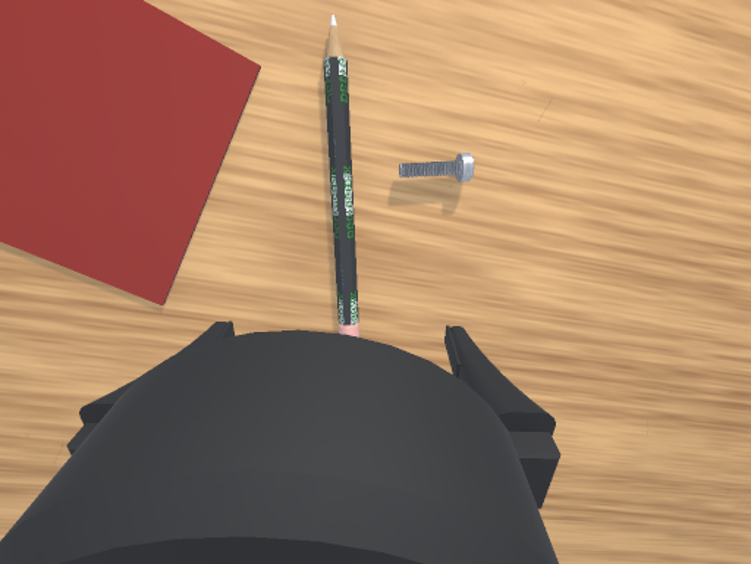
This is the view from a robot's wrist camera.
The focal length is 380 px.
1. How far away along the pointing direction is the tile from the gripper fingertips?
around 55 mm
2. Operator question: how far should I jog the arm left/right and up/down to center on the tile?
left by 89 mm / up by 50 mm
3. How far ahead of the fingertips is the pencil, measured along the gripper's pointing direction?
around 55 mm
4. How far forward is the bolt, measured from the fingertips along where the gripper points?
around 62 mm
5. Please report the distance between the fingertips and the point at (703, 206).
around 186 mm
6. The bolt, relative to the gripper: left side or right side?
right
